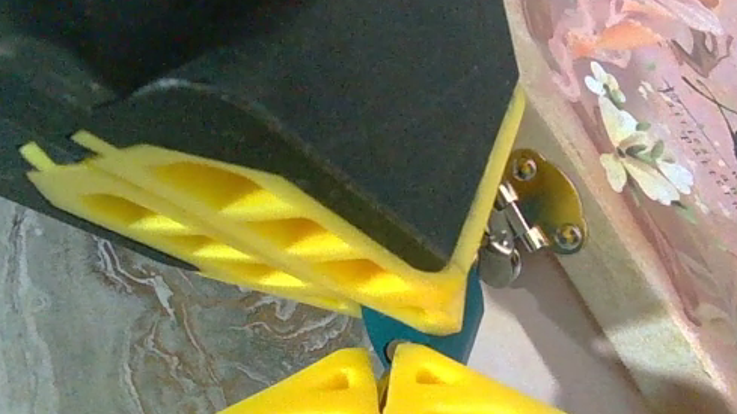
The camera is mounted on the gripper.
sideways alignment to the box at (677, 98): Right by 7 cm.
vertical aim offset for the box at (677, 98), gripper frame: Up by 2 cm.
the box at (677, 98) approach-axis distance ahead of gripper: 7 cm.
